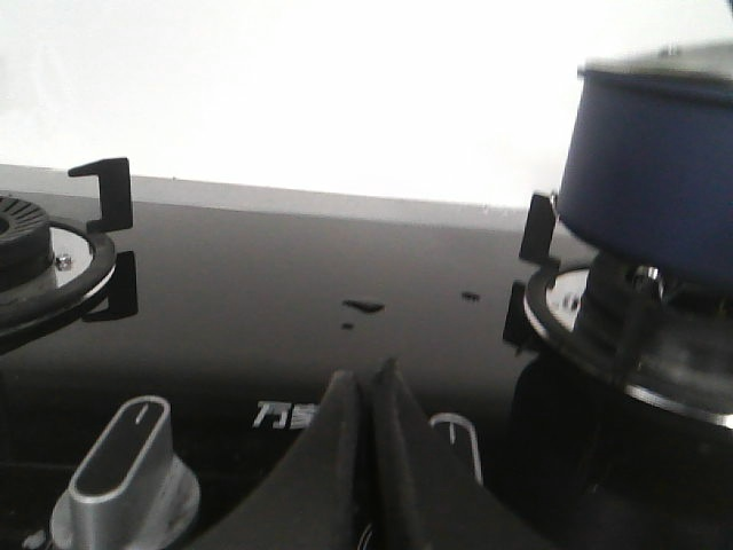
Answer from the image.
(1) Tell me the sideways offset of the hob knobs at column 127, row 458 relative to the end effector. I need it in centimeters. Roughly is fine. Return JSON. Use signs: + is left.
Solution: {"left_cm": 7}
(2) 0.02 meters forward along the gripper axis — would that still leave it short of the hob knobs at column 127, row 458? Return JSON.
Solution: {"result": true}
